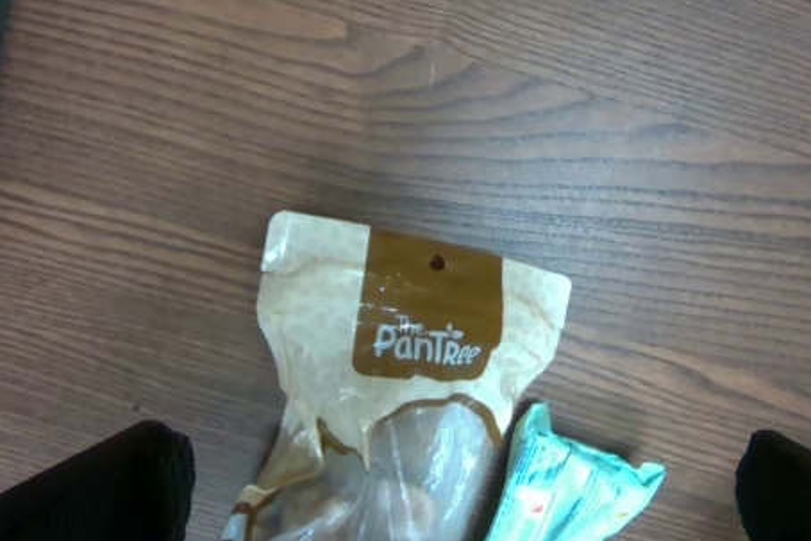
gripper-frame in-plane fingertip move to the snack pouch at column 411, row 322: 2.0 centimeters to the left, then 6.6 centimeters down.
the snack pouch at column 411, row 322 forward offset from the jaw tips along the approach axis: 14.2 centimeters.
